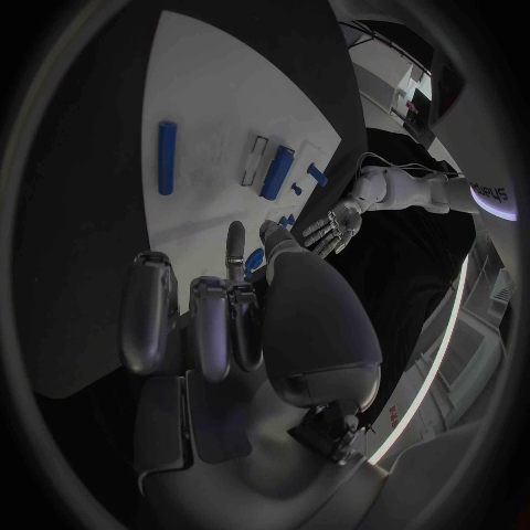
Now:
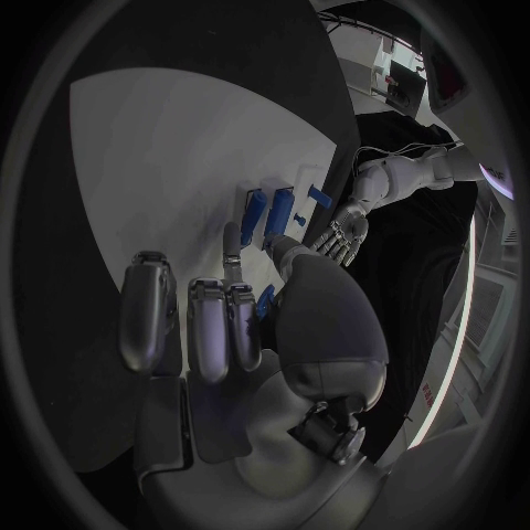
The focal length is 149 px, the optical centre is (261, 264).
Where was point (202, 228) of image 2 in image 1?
[217, 152]
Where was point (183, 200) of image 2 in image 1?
[209, 122]
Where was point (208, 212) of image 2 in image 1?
[224, 141]
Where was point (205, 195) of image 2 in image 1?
[225, 127]
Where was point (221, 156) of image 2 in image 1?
[243, 102]
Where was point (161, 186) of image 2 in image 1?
[198, 103]
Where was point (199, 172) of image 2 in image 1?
[225, 107]
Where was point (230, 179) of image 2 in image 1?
[246, 123]
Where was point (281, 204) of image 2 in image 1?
[281, 160]
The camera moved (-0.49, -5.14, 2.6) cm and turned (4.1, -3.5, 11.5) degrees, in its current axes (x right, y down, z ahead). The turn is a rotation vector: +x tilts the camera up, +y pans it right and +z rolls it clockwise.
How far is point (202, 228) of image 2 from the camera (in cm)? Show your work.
Same point in image 1: (217, 152)
Lens distortion: too large to triangulate
Depth by eye: about 12.6 cm
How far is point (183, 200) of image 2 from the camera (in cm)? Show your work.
Same point in image 1: (209, 122)
Lens distortion: too large to triangulate
Depth by eye: about 9.8 cm
